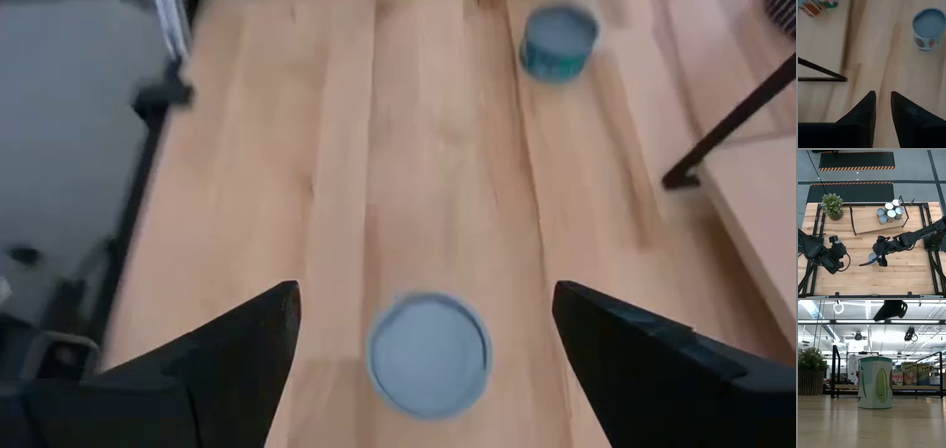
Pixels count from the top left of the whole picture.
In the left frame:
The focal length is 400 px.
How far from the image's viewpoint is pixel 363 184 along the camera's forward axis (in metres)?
0.343

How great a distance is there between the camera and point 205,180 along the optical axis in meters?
0.356

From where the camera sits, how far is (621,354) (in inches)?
3.18

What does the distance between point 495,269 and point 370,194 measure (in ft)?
0.388

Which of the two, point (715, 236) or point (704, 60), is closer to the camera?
point (715, 236)

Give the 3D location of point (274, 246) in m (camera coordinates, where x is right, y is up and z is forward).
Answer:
(-0.098, -0.015, 0.326)

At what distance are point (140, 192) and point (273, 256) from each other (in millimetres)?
141

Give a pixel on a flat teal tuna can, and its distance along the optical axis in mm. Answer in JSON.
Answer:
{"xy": [559, 42], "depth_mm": 353}

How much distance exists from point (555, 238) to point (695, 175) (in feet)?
0.384

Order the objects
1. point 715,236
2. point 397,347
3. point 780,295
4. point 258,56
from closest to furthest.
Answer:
point 397,347 < point 780,295 < point 715,236 < point 258,56

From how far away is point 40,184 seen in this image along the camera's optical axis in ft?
1.195

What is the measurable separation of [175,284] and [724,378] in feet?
1.125

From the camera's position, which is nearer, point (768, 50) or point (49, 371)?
point (49, 371)

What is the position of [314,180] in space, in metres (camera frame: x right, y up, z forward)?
(-0.070, 0.040, 0.348)

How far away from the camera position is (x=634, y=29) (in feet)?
1.288

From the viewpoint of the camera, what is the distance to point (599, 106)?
14.13 inches

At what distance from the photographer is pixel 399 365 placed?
20.9cm

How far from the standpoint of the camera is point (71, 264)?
1.002 feet
